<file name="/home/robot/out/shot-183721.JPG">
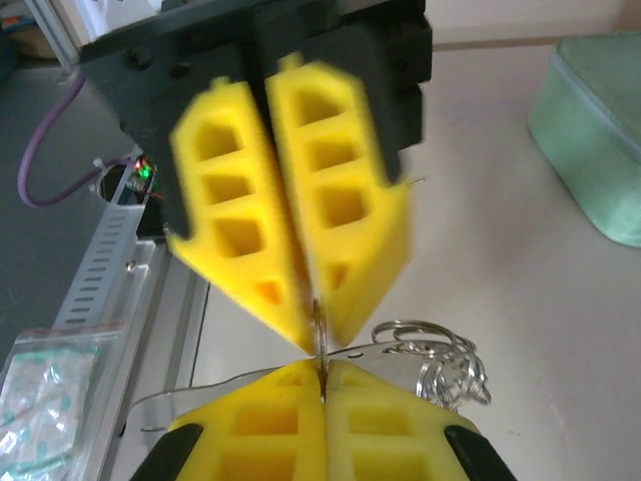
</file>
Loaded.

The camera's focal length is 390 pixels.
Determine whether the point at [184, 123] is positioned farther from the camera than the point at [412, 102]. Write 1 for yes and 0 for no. 0
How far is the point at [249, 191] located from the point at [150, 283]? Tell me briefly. roughly 0.300 m
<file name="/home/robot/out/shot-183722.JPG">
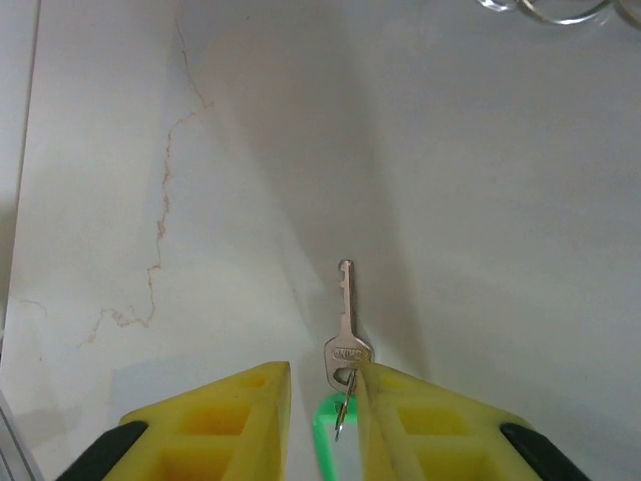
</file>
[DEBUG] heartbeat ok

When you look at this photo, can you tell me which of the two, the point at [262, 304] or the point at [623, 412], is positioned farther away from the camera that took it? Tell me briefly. It would be the point at [262, 304].
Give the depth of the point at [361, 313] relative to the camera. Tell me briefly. 0.105 m.
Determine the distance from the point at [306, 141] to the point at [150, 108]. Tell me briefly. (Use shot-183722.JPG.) Somewhere around 0.096 m.
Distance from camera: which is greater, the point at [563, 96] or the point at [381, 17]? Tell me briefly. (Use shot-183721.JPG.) The point at [563, 96] is more distant.
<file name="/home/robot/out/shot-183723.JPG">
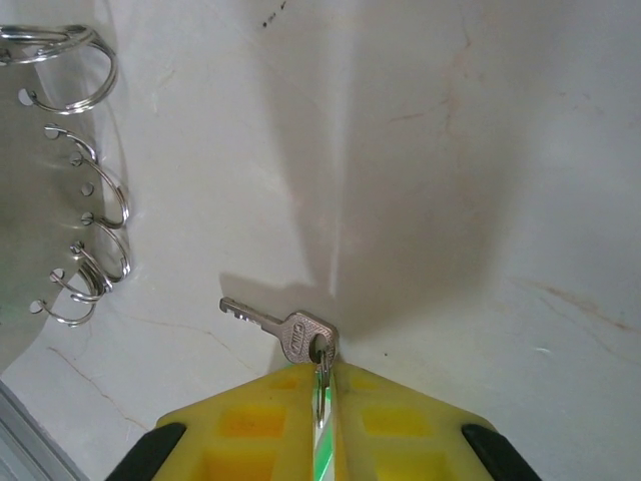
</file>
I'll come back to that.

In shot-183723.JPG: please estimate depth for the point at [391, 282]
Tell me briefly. 0.085 m from the camera.
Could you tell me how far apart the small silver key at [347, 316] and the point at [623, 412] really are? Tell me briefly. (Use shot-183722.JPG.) Somewhere around 0.061 m.
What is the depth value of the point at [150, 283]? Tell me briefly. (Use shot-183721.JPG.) The camera is 0.358 m from the point at [150, 283].
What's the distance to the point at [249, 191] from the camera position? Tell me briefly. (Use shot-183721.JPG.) I'd say 0.096 m.
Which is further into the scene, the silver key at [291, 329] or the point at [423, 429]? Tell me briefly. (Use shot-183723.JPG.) Looks like the silver key at [291, 329].
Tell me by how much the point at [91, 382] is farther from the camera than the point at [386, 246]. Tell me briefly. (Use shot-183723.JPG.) It's 0.080 m farther away.
